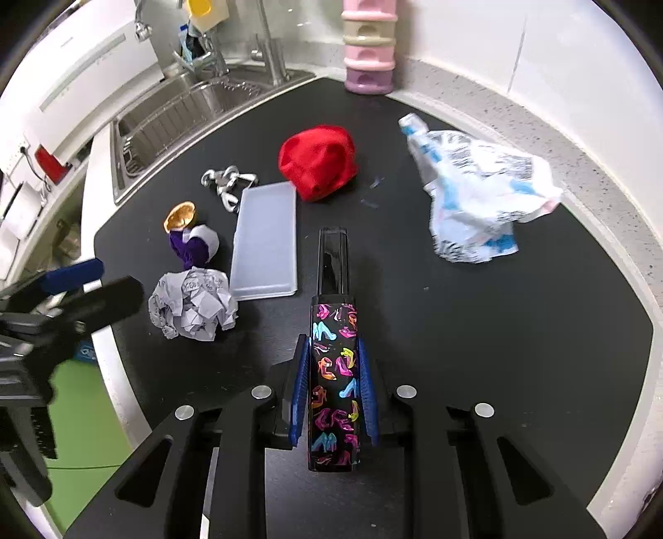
The spot at pixel 230,101 closer than 0.3m to the lens? Write 1 for yes and 0 for no. 0
how far away is the spot at pixel 359,246 from the camera in this shot 0.192m
The spot at pixel 460,355 is how far from the camera? 0.152m
The spot at pixel 124,273 farther than the spot at pixel 344,249 by? 0.066m
How far does the spot at pixel 196,222 lie from the point of view of this shot? 0.220m
If you measured straight from the spot at pixel 359,246 to the spot at pixel 460,355 with a ruler, what would you get? 0.109m
Give the 3D distance separating the spot at pixel 230,101 and the spot at pixel 385,139. 0.444m
please estimate depth for the spot at pixel 385,139 0.246m
